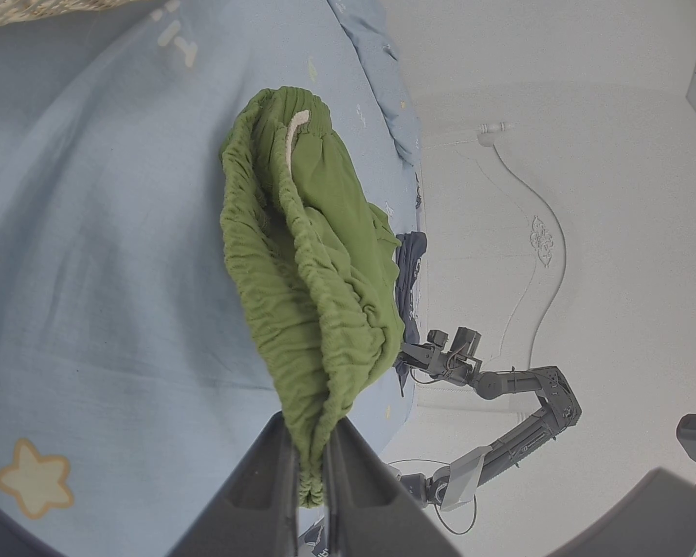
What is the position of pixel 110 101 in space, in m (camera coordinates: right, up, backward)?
(-0.108, 0.086, -0.070)

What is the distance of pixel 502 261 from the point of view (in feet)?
3.258

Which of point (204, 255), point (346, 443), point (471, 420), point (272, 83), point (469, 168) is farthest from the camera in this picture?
point (469, 168)

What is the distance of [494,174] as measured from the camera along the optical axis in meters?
1.120

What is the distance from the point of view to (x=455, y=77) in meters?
1.390

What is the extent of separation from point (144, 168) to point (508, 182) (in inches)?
54.29

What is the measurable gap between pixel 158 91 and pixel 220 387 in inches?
7.05

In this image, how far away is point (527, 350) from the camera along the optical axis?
858mm

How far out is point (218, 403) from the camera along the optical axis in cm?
13.2

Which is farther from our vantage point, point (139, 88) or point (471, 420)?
point (471, 420)

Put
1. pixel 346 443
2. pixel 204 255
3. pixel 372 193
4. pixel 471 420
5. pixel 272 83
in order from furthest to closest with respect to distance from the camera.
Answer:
pixel 471 420
pixel 372 193
pixel 272 83
pixel 204 255
pixel 346 443

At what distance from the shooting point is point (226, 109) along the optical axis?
0.471ft

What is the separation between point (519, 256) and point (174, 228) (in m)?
1.184

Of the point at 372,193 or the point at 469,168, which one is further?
the point at 469,168

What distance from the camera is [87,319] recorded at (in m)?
0.070

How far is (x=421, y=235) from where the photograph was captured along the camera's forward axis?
2.665 feet

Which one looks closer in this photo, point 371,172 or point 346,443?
point 346,443

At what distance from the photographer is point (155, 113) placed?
0.096 meters

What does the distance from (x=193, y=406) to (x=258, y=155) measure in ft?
0.472

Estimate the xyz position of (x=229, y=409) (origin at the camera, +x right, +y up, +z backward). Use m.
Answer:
(-0.075, -0.086, -0.140)

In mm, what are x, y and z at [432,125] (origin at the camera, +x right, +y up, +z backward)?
(554, 952, -1430)

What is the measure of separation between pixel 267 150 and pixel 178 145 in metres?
0.054
